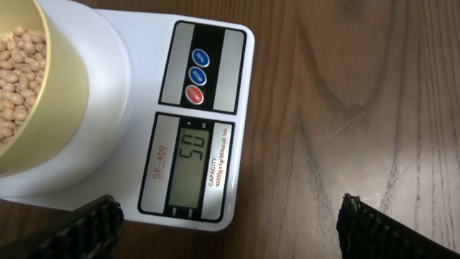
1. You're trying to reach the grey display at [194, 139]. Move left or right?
Left.
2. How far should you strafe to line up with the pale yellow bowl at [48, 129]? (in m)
Around 0.091 m to the left.
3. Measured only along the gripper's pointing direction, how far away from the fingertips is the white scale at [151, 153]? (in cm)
Looks like 6.4 cm.
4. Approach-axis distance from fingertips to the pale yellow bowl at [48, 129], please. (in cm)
3.3 cm forward.
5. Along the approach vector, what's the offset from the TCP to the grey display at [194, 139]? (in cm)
7.1 cm or so.
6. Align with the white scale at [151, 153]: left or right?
The answer is left.
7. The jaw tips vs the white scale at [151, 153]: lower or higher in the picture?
The jaw tips are lower in the picture.
